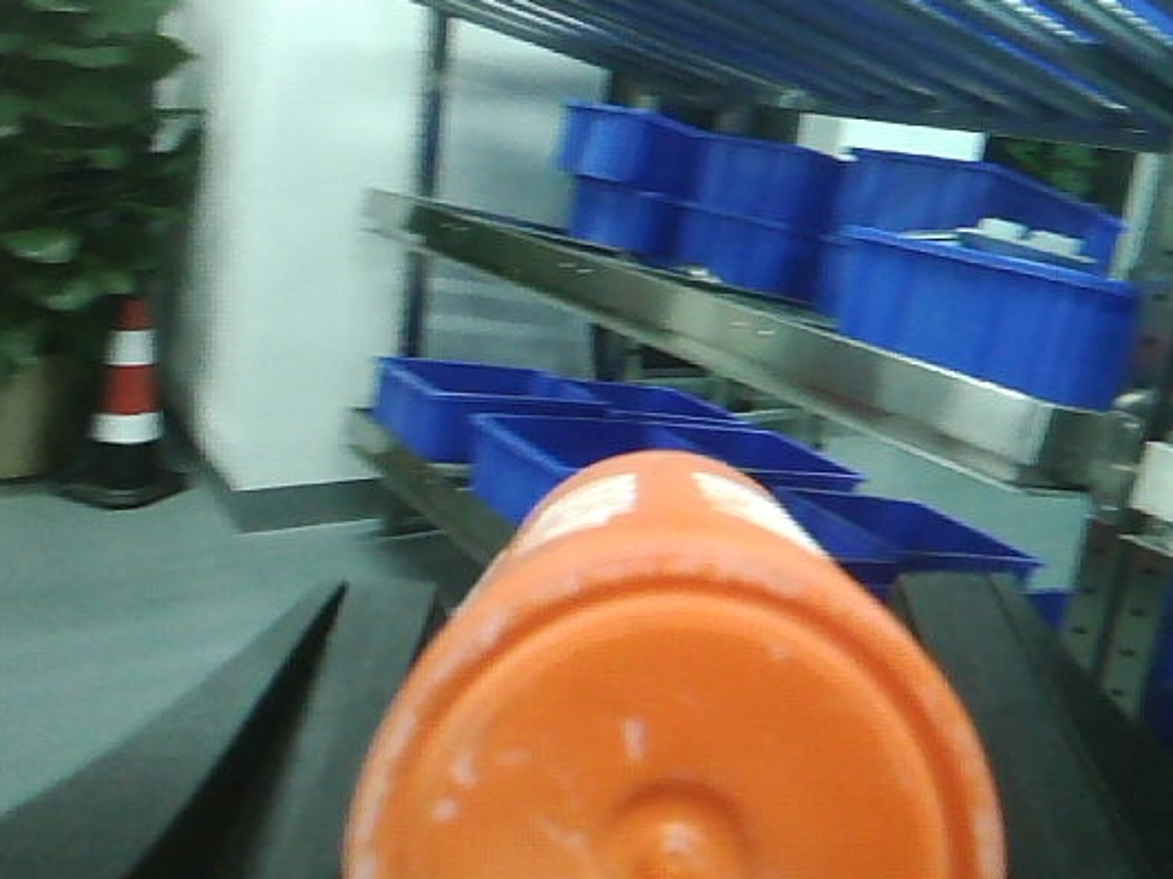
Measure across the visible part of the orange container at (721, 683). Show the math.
True span ≈ 4.0 cm
Edge pixels: (405, 683), (948, 683)
Apparent span = 948 − 405 = 543 px
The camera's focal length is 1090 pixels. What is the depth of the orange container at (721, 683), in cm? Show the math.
Depth = focal length × true span ÷ apparent span = 1090 × 4.0 ÷ 543 = 8.0 cm
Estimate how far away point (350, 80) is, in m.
2.55
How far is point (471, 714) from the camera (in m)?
0.08
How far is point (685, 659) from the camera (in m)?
0.08
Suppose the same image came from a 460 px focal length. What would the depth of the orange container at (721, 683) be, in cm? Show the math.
Depth = focal length × true span ÷ apparent span = 460 × 4.0 ÷ 543 = 3.4 cm
